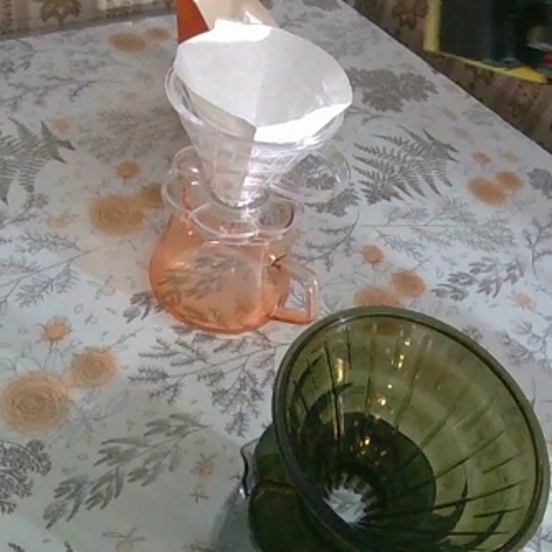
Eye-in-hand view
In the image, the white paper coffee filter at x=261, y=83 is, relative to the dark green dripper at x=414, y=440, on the left.
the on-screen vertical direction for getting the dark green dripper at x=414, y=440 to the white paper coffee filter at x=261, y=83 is up
